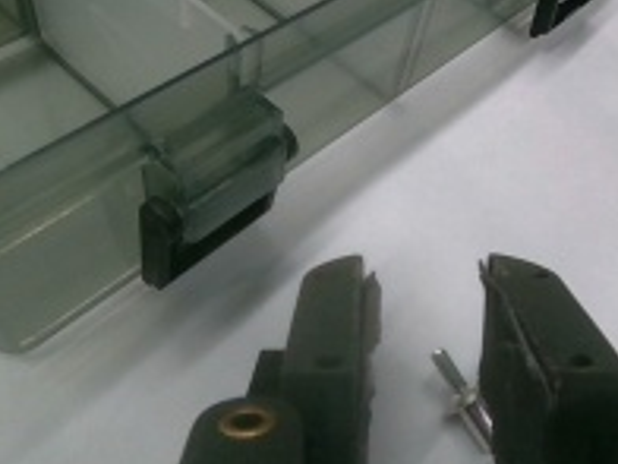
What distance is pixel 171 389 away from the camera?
11.3 centimetres

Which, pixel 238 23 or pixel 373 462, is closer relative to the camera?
pixel 373 462

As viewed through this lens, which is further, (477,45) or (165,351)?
(477,45)

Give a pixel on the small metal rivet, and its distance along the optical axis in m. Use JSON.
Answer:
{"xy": [465, 399], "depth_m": 0.115}

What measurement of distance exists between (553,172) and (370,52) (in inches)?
2.11

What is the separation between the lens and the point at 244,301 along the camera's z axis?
0.124m

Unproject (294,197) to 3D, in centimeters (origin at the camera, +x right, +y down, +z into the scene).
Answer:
(-0.3, -0.7, 13.9)

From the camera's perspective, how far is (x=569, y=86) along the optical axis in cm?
17.2

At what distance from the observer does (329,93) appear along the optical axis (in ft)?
0.421

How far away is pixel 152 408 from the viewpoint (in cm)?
11.1

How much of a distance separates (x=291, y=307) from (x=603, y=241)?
0.230ft

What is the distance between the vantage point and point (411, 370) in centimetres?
12.0

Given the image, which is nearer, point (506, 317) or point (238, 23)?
point (506, 317)

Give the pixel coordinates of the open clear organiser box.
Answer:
[83,83]

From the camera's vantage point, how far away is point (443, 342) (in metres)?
0.124

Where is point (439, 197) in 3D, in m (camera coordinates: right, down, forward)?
(0.028, -0.007, 0.145)

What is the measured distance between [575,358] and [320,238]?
70mm

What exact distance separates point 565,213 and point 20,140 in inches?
4.46

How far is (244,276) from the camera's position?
0.127 m
